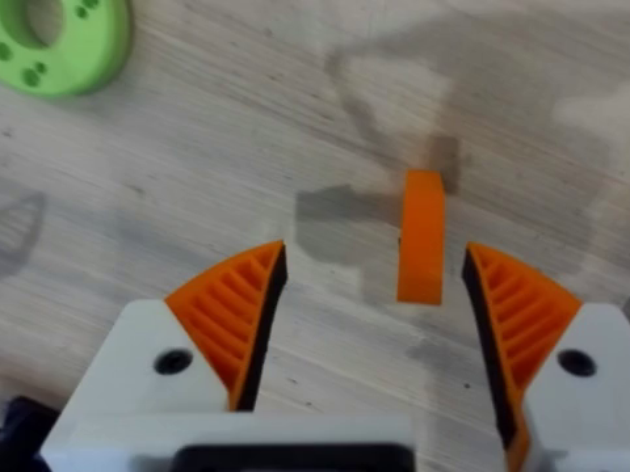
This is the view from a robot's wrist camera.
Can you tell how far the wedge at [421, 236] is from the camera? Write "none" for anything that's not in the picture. 20.8 cm.
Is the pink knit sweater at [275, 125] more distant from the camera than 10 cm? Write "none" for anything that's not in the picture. none
